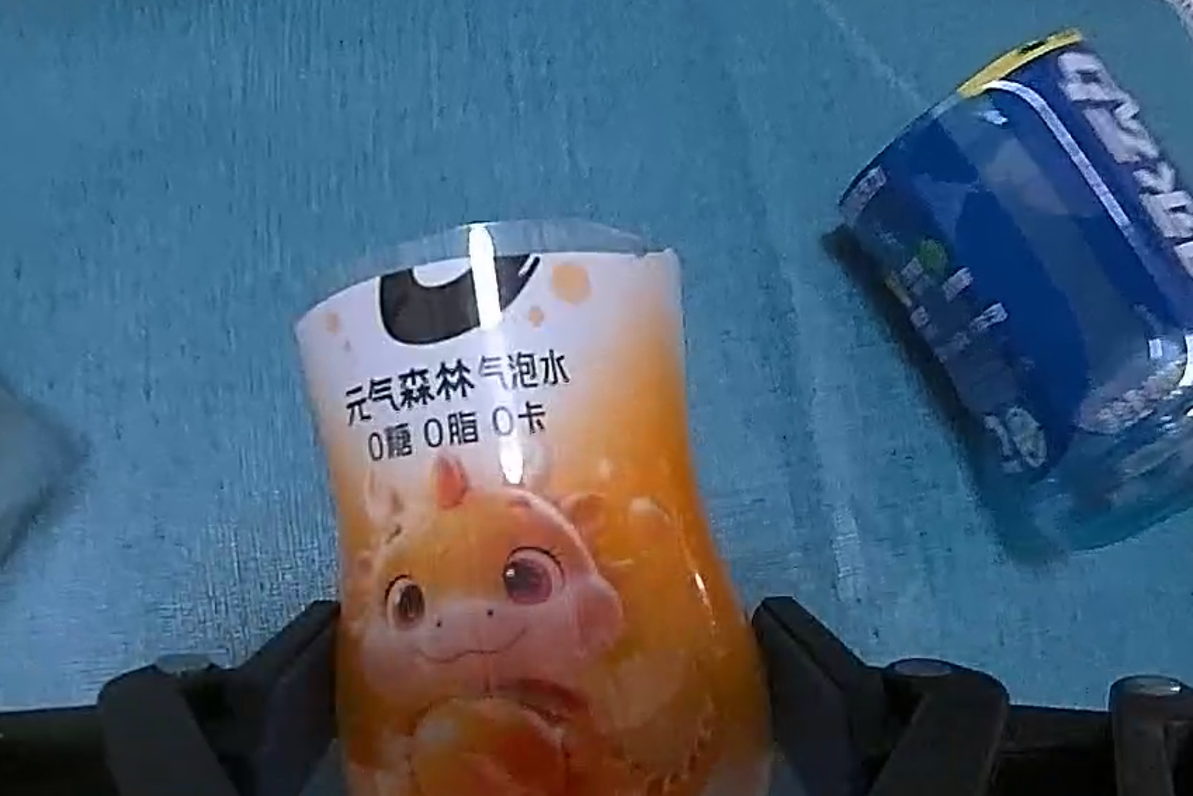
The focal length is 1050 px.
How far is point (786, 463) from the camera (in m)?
0.21
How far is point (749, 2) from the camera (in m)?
0.24
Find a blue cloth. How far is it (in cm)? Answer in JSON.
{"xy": [110, 162], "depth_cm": 20.3}
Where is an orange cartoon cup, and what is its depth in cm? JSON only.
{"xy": [555, 715], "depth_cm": 11.9}
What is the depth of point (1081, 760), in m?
0.09
